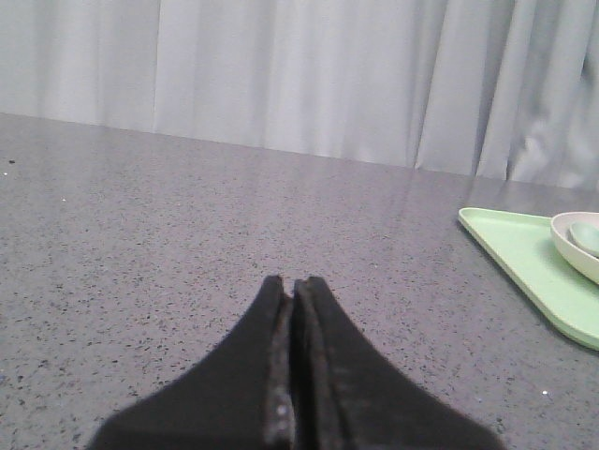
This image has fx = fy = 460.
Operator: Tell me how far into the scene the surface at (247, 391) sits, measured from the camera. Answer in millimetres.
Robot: 66 mm, roughly.
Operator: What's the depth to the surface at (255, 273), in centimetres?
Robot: Somewhere near 35.4 cm.
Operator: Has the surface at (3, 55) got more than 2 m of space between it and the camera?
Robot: No.
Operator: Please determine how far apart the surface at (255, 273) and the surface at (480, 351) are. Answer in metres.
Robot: ~0.166 m
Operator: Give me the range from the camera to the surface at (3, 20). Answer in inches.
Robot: I'd say 27.7 in.
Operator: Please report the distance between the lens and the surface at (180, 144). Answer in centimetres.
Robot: Depth: 71.4 cm.
